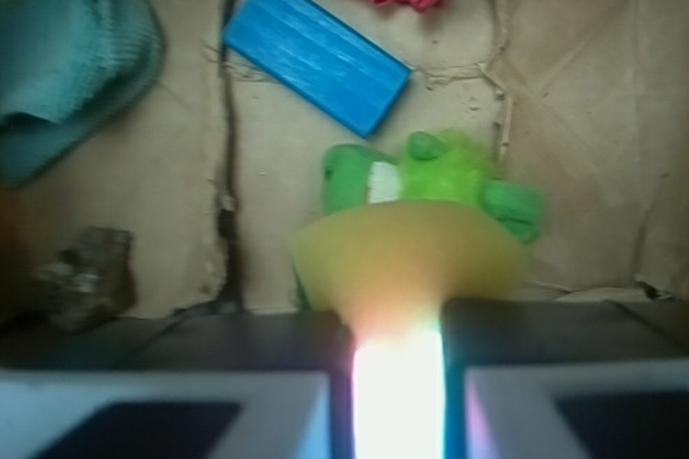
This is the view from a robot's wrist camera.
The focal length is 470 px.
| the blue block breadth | 1.1 inches. |
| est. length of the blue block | 2.5 inches. |
